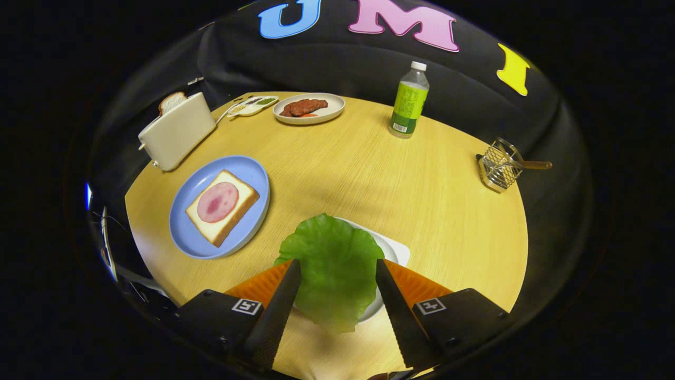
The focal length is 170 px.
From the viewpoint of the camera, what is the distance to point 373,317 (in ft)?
0.48

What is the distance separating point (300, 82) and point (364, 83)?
26.9 cm

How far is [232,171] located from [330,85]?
521mm

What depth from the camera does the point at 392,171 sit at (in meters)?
0.29

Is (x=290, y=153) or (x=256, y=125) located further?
(x=256, y=125)

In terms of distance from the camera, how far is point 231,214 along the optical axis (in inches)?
7.94

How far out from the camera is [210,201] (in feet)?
0.68

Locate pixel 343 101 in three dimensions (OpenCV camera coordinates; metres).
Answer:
(0.001, -0.310, 0.418)

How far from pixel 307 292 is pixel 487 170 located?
1.342 feet

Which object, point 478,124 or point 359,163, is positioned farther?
point 478,124

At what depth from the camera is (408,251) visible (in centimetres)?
19.8

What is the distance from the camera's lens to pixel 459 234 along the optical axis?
0.22m

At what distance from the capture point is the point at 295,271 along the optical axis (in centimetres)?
13.0

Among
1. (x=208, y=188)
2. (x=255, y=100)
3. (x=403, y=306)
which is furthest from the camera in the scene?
(x=255, y=100)

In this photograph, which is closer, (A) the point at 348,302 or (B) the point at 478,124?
(A) the point at 348,302

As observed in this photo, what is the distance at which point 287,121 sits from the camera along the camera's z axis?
0.37 meters

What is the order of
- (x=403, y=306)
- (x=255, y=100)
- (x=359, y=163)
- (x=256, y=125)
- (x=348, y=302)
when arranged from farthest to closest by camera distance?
(x=255, y=100) > (x=256, y=125) > (x=359, y=163) > (x=348, y=302) > (x=403, y=306)

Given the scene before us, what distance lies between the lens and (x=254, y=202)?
0.23 meters

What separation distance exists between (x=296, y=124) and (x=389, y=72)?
0.37 meters

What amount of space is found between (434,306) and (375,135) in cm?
37.7

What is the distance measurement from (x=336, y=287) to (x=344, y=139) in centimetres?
31.9

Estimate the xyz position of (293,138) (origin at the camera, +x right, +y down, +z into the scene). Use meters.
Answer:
(-0.107, -0.147, 0.350)

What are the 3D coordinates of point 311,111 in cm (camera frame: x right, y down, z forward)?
(-8.4, -26.8, 41.4)
